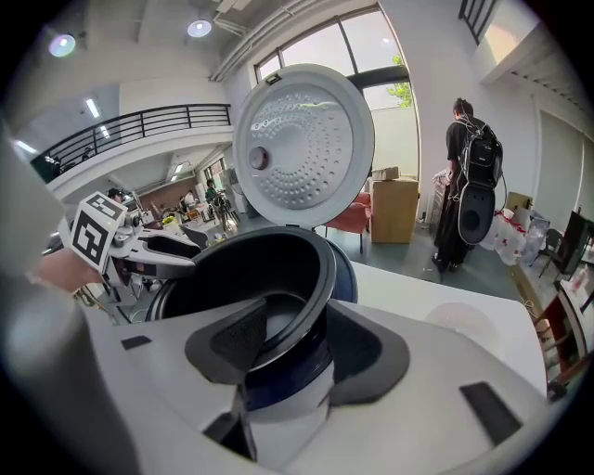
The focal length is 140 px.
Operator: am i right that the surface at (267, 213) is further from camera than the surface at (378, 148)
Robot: no
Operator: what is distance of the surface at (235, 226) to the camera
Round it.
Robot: about 347 cm
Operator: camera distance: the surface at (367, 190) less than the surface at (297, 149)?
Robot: no
